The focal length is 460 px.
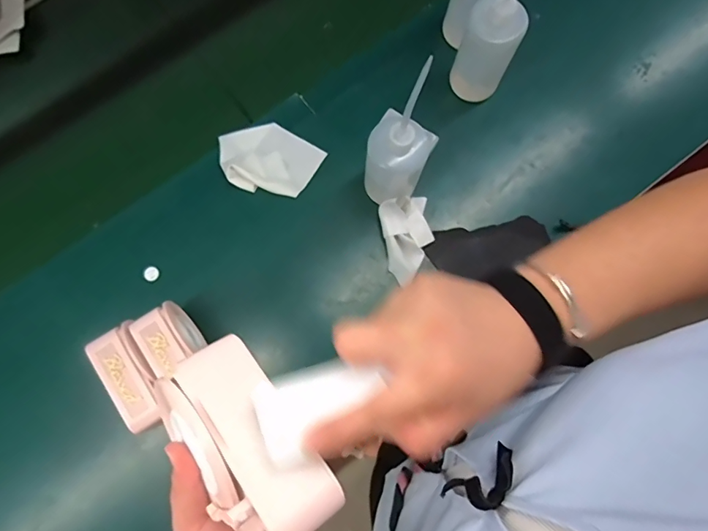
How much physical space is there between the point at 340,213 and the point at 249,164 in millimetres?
155

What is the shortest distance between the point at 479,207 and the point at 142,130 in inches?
20.97

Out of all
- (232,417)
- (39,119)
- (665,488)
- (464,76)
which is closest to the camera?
(665,488)

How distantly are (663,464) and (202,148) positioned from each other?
0.681 m

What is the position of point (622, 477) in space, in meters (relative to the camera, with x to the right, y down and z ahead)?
(0.131, 0.103, 0.223)

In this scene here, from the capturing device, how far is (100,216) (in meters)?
0.690

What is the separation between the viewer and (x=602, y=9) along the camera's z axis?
0.832 m

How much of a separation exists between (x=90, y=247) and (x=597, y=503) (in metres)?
0.704

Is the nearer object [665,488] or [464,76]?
[665,488]

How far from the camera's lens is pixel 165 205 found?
2.314ft

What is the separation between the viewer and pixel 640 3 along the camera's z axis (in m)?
0.825

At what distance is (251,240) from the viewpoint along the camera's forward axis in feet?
2.394

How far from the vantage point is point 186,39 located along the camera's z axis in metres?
0.967

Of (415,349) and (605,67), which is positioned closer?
(415,349)

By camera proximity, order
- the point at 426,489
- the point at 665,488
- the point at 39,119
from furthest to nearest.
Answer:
1. the point at 39,119
2. the point at 426,489
3. the point at 665,488

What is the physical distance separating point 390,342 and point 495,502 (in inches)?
4.18

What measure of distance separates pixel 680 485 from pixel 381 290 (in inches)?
18.72

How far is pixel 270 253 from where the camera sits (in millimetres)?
731

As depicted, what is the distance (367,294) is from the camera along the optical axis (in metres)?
0.664

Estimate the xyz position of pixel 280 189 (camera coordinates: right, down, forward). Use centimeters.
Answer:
(-10.9, -11.3, 67.9)

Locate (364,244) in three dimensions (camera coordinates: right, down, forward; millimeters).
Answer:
(16, -31, 689)

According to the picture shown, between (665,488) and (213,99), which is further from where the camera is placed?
(213,99)

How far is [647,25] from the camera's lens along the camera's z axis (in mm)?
848
